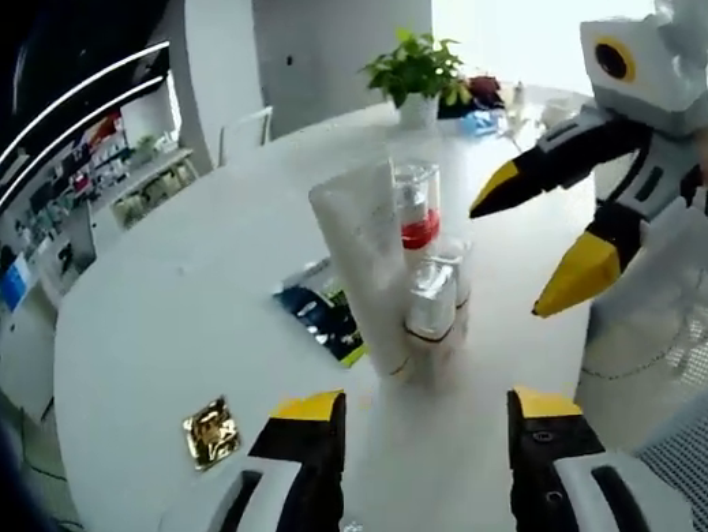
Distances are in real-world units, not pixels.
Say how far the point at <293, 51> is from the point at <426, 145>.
Around 2589 mm, point to point.
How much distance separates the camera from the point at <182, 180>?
Its depth is about 3090 mm.
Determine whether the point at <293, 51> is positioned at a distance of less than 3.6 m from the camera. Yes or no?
Yes.
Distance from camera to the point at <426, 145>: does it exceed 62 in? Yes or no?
No.
